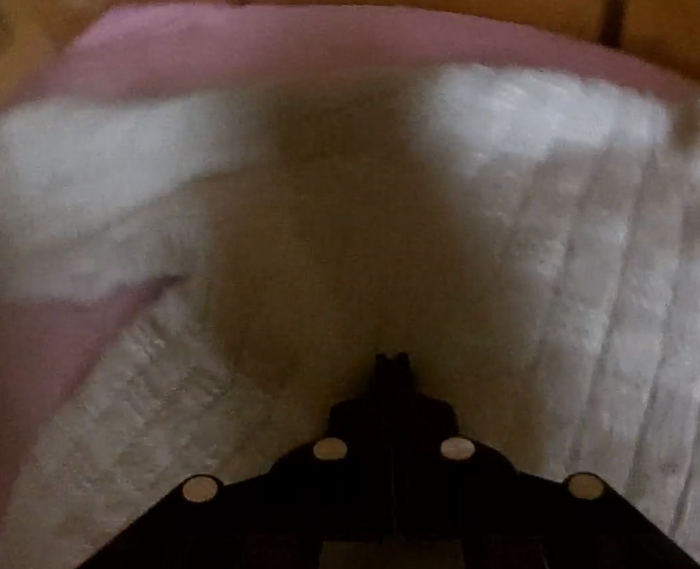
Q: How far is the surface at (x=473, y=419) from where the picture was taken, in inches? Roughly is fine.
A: 5
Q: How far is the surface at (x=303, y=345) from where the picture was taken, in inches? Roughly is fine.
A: 5
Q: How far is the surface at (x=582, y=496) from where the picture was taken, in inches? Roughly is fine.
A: 2
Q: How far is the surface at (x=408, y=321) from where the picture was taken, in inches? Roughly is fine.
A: 5
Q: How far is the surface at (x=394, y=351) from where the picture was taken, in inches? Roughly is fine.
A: 5
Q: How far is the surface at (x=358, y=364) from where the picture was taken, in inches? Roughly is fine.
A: 5
